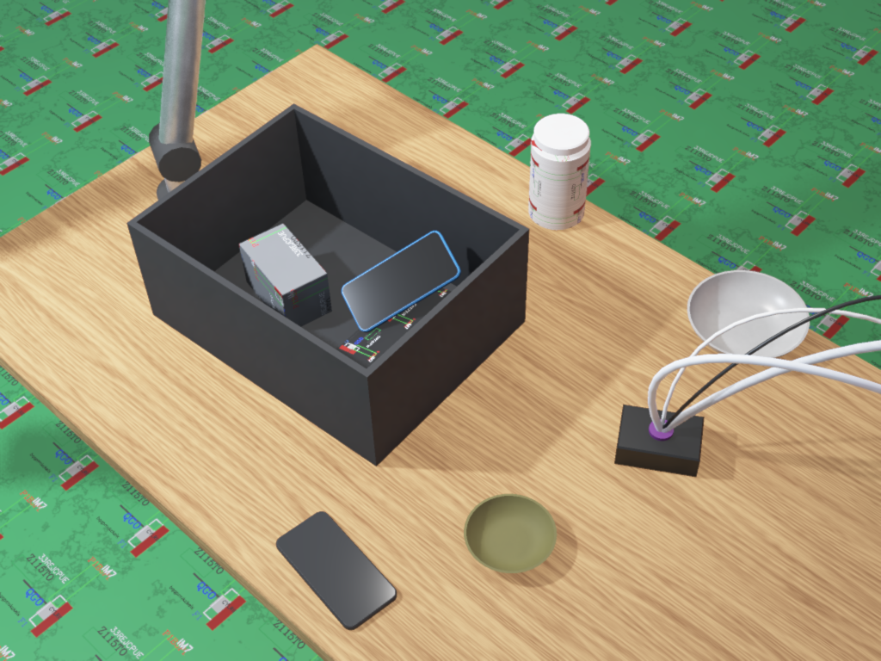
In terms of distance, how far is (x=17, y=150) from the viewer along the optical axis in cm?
299.7

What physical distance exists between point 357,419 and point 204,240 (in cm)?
38.2

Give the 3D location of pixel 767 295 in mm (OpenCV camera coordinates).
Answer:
(434, -46, 1646)

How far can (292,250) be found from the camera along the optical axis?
1636 millimetres

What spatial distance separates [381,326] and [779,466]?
51.8 centimetres

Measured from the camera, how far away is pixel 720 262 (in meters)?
2.697

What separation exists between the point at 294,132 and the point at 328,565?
24.71 inches

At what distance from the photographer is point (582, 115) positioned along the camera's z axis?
3.039 meters

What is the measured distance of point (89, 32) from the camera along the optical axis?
331.5cm

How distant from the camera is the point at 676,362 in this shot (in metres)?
1.331

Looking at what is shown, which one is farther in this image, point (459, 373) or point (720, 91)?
point (720, 91)

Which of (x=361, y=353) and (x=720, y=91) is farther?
(x=720, y=91)

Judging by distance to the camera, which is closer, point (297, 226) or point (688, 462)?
point (688, 462)

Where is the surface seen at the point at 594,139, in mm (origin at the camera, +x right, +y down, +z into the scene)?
(371, -457, 2977)

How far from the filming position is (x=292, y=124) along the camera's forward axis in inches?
66.86

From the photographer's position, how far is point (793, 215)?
2.789 meters

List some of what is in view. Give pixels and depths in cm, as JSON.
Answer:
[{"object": "bowl", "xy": [510, 533], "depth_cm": 142.6}]

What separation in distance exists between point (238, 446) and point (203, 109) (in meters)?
1.744
